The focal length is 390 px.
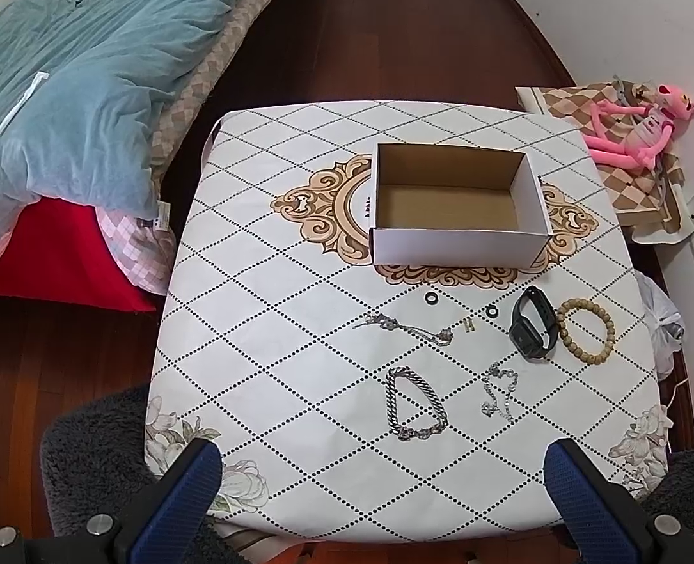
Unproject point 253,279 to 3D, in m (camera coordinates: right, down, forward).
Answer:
(-0.104, -0.004, 0.432)

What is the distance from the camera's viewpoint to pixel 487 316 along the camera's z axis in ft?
1.289

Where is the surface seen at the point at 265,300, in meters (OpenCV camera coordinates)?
(-0.088, 0.019, 0.419)

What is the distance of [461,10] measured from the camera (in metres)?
1.635

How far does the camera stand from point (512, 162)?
423 millimetres

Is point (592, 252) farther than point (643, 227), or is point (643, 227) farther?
point (643, 227)

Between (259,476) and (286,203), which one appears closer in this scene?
(259,476)

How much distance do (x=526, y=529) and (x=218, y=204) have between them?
519 millimetres

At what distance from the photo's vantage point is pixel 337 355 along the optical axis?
0.385 metres

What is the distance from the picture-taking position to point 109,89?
44.1 centimetres

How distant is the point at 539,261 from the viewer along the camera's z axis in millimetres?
419

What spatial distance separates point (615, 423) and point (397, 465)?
23.9 cm

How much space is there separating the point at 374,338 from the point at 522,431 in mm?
175

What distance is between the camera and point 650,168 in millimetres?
650

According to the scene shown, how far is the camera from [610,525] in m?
0.058

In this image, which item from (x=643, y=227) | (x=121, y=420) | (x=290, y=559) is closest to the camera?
(x=121, y=420)

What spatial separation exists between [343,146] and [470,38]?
4.718 feet

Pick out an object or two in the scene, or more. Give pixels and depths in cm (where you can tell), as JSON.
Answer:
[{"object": "blue quilt", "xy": [58, 84]}, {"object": "thick silver chain bracelet", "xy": [414, 404]}, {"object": "black smart band", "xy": [535, 321]}, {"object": "small gold charm", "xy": [469, 326], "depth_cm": 38.8}, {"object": "empty white cardboard box", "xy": [458, 247], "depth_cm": 38.3}, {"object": "table", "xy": [282, 404], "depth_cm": 36.6}]
